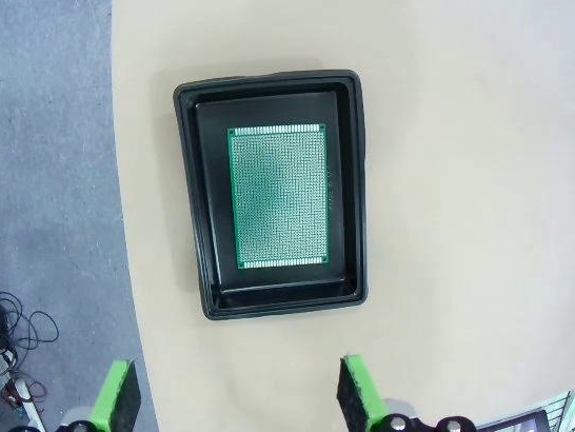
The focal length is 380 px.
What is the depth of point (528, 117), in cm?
28.1
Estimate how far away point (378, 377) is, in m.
0.371
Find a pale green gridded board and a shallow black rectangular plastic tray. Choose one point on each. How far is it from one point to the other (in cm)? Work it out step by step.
Pale green gridded board: pixel (278, 160), depth ≈ 30.1 cm
Shallow black rectangular plastic tray: pixel (213, 106), depth ≈ 28.9 cm
Difference across the image ≈ 6.7 cm
Depth difference = 30.1 - 28.9 = 1.2 cm
Total distance = √(difference across the image² + depth difference²) = √(6.7² + 1.2²) = 6.8 cm
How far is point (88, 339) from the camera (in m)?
1.377
